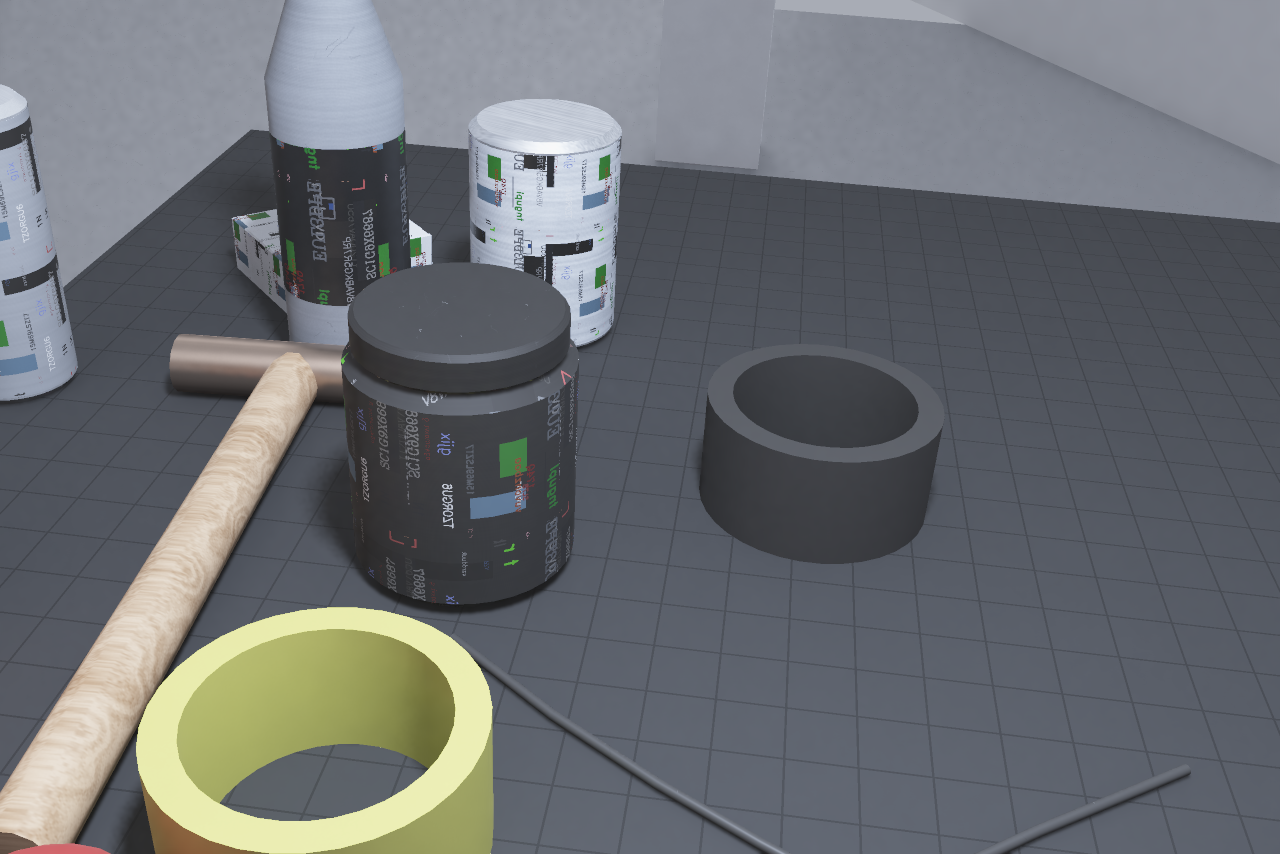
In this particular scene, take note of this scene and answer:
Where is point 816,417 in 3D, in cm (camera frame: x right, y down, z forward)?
(7.9, -0.4, 58.7)

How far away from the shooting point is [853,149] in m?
3.498

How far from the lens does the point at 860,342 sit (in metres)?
0.691

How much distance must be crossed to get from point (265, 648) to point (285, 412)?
184 mm

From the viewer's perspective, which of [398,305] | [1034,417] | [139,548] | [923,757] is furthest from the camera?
[1034,417]

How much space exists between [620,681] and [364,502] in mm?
113

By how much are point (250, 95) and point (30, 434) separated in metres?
3.294

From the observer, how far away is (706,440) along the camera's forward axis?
54.1 centimetres

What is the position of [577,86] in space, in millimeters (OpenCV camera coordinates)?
(-183, -999, 3857)

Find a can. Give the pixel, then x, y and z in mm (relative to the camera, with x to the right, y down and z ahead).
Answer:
(549,201), at (-42, -106, 616)

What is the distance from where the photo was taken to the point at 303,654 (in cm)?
40.4

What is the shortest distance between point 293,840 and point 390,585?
0.160 metres

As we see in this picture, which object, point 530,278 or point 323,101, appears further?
point 323,101

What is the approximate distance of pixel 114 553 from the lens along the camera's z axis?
19.89 inches

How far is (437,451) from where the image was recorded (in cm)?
44.6

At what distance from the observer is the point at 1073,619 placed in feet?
1.641

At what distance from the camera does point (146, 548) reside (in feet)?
1.670

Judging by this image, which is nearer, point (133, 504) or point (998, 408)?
point (133, 504)
